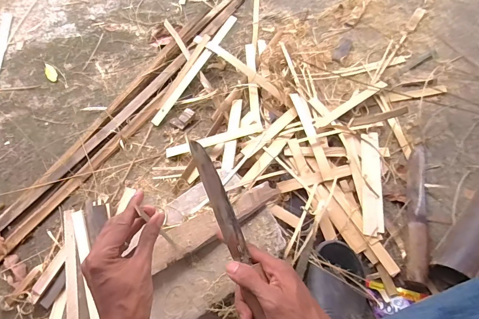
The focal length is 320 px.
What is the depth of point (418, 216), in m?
0.63
